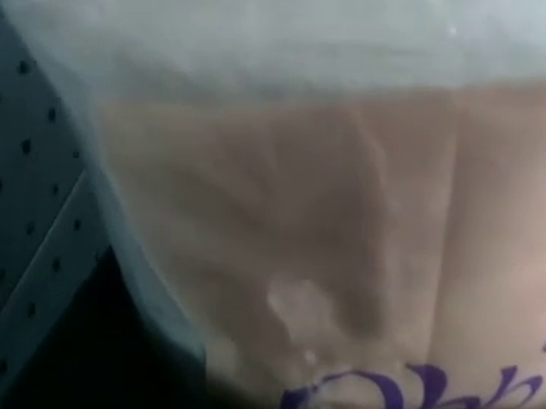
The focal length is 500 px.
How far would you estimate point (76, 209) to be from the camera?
0.26 m

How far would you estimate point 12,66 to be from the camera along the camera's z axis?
0.22 m

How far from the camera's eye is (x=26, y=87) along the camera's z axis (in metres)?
0.23

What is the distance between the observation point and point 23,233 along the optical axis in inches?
8.87

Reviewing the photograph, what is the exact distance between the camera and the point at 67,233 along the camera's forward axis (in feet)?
0.82

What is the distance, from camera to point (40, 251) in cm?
23.4
